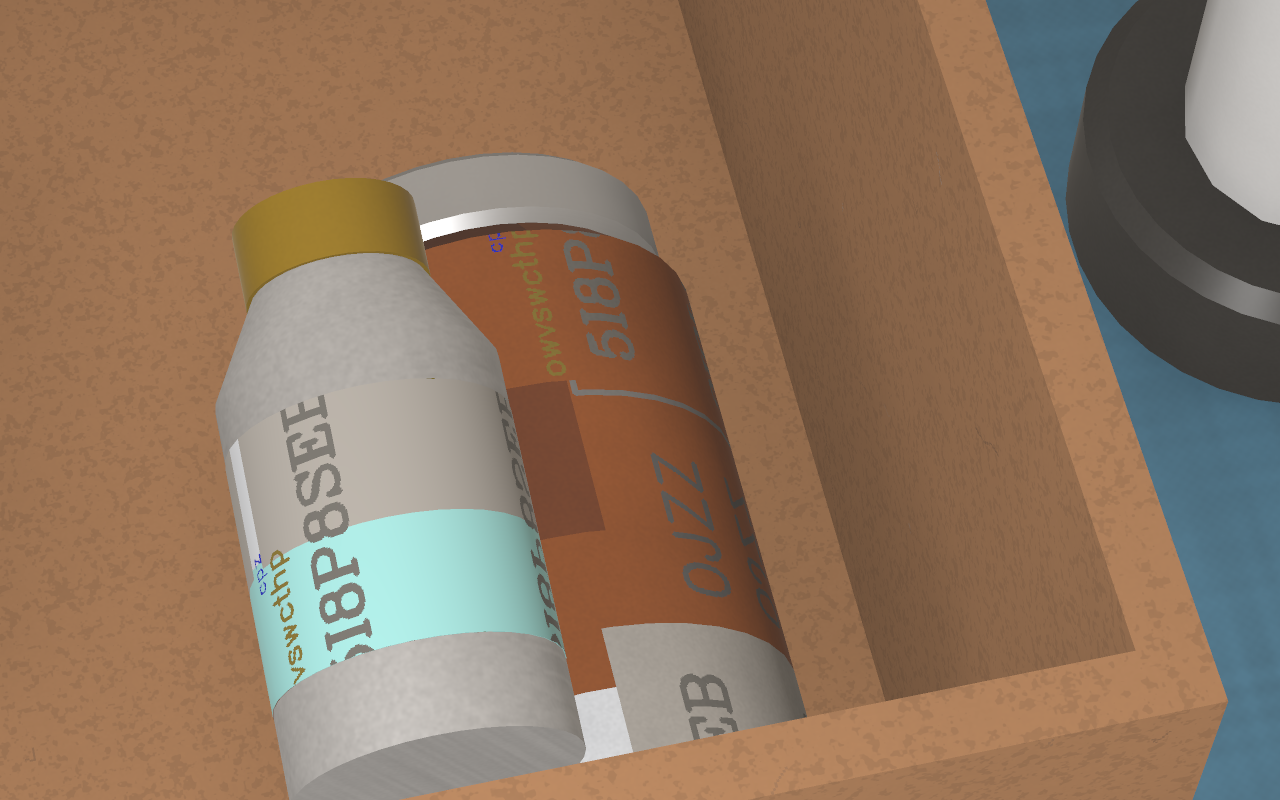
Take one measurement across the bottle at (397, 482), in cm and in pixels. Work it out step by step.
Physical size ≈ 4.5 cm
Endpoints: (234, 515), (521, 457)
Size in pixels = √((521 - 234)² + (515 - 457)²) = 293 px
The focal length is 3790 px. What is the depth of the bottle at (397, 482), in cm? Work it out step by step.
Distance from the camera = focal length · physical size / size in pixels = 3790 · 4.5 / 293 = 58.2 cm
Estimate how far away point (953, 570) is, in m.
0.610
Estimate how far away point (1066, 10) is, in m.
0.771
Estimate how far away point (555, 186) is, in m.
0.659
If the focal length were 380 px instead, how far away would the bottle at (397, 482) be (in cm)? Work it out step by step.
Distance from the camera = focal length · physical size / size in pixels = 380 · 4.5 / 293 = 5.8 cm
